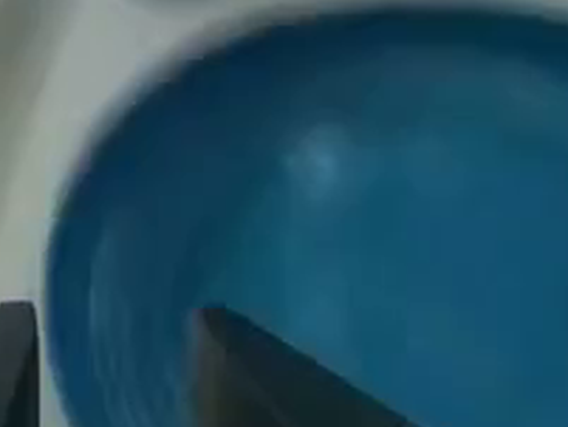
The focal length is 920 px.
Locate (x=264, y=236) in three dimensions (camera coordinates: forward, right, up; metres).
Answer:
(0.312, -0.008, -0.008)

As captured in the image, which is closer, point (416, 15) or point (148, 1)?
point (416, 15)

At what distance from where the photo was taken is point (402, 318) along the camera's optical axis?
29.9 cm

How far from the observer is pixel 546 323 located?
0.30 meters

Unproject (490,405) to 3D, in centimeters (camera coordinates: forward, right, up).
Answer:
(28.5, 5.6, -5.5)

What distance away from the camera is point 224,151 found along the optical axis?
32.2 centimetres

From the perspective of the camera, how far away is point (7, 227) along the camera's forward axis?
0.31m

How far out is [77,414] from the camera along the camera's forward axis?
0.25 meters

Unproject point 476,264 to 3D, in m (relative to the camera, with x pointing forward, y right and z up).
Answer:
(0.315, 0.058, -0.016)

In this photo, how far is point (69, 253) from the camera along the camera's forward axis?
0.912ft

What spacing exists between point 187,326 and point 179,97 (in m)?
0.08

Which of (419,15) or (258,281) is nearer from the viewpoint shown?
(258,281)

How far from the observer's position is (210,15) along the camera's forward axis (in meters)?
0.39

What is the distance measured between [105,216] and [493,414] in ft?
0.42

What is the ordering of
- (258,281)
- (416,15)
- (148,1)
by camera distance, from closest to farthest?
(258,281) → (416,15) → (148,1)

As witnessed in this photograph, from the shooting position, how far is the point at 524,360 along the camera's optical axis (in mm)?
295

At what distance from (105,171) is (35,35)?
0.11 meters

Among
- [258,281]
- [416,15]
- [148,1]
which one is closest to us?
[258,281]

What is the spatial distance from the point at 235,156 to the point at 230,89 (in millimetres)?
24

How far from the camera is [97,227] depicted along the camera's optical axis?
0.29 metres

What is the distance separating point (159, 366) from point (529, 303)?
11.6 cm

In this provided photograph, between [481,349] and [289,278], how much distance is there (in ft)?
0.20
